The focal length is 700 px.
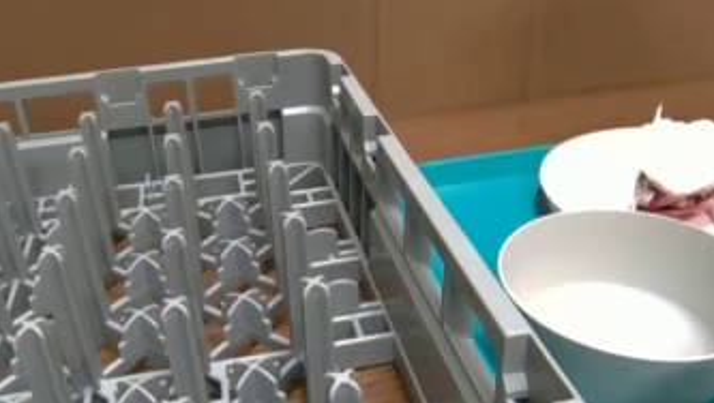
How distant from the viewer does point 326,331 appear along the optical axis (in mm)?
266

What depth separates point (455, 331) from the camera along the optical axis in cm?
27.6

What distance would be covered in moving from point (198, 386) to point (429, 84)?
1.359 feet

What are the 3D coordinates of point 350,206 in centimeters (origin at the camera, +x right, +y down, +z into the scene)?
(-0.5, 0.4, 43.8)

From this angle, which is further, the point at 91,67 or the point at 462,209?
the point at 91,67

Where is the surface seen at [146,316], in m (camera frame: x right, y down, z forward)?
(-0.105, 0.057, 0.341)

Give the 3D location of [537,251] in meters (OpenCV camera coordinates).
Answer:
(0.095, 0.027, 0.378)

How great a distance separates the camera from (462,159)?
521 mm

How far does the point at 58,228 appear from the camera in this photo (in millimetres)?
333

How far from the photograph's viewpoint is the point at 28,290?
0.39 metres

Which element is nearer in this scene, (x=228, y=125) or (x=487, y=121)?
(x=228, y=125)

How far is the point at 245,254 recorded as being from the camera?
15.50 inches

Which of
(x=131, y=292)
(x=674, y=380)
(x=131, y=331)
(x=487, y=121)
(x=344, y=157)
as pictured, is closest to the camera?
(x=674, y=380)

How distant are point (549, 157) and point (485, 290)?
10.68 inches

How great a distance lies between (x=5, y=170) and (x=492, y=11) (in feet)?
1.35

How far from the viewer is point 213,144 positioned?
1.651ft

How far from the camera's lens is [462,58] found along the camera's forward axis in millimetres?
626

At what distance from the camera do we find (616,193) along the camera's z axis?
0.49m

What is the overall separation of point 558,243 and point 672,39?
1.267 feet

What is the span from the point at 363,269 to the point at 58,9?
316mm

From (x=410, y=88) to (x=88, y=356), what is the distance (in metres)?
0.39

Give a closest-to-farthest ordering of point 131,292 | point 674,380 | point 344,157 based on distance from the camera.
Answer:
point 674,380 < point 131,292 < point 344,157

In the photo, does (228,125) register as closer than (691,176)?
No
